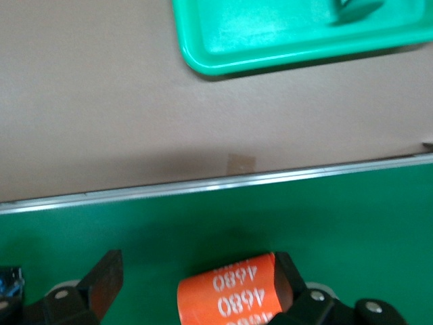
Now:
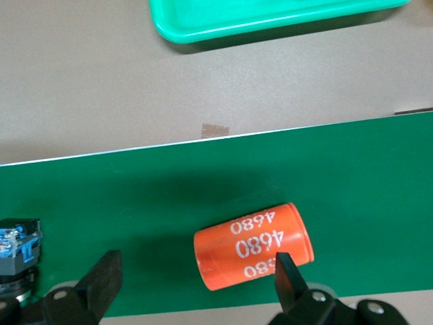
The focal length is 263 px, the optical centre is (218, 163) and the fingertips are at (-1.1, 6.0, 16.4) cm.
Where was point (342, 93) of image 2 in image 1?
[366, 123]
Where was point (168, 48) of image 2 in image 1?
[194, 75]
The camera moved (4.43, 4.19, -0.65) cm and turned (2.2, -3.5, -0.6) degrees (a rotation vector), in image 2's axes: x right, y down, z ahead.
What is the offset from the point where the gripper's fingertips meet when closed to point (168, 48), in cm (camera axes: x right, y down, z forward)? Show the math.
Match in image 1: (194, 75)
Lens distortion: small
Corrected for the turn = (194, 75) rotated by (-2.2, 3.5, 0.6) degrees = (211, 86)
Parallax in x = 211 - 168 = 43 px
Pixels from centre = 211 - 218 = -7 px
Depth = (focal length * move right - pixels from centre * move ahead) / parallax = (263 * 4.43 - (-7) * (-0.65)) / 43 = (1165.09 - 4.55) / 43 = 1160.54 / 43 = 27.0 cm
Right of the camera = (x - centre x) * depth / focal length = (168 - 218) * 27.0 / 263 = -5.1 cm
Down from the camera = (y - centre y) * depth / focal length = (48 - 163) * 27.0 / 263 = -11.8 cm
From the fingertips = (right, down, depth) - fingertips = (-5.1, -11.8, 27.0) - (-1.1, 6.0, 16.4) = (-4.0, -17.8, 10.6) cm
Would closing now pinch that exact spot? no
